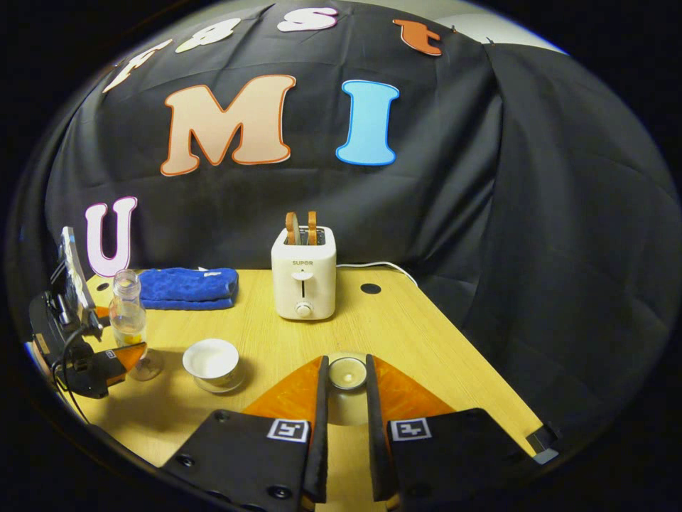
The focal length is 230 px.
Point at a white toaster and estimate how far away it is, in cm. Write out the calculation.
Location: (302, 262)
Edges: (272, 273), (335, 273)
Size in the image = 335 - 272 = 63 px
Real size ≈ 12.0 cm
Depth = focal length * real size / size in the image = 230 * 12.0 / 63 = 43.8 cm
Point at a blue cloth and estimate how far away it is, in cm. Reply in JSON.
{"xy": [179, 289], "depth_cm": 45.7}
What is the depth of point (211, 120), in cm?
41.1
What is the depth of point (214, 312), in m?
0.45
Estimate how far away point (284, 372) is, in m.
0.32
